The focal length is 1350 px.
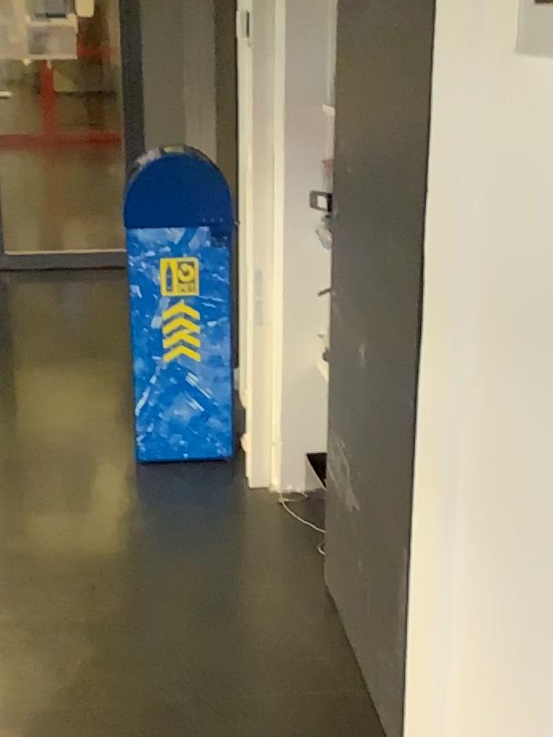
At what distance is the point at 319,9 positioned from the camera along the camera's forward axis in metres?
4.19

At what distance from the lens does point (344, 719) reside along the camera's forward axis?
121 inches

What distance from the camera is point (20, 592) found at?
3.71 m

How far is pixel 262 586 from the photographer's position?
12.4 ft

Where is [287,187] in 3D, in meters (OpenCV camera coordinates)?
(0.03, -0.58, 4.44)

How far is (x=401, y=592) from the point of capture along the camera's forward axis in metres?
2.68

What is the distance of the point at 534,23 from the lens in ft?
5.71

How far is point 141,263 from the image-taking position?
468cm

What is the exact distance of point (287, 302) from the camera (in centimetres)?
450

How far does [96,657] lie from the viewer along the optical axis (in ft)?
11.0

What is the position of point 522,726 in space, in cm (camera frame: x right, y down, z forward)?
(34, 49, 184)

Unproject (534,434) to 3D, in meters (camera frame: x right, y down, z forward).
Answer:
(0.33, 0.09, 1.76)
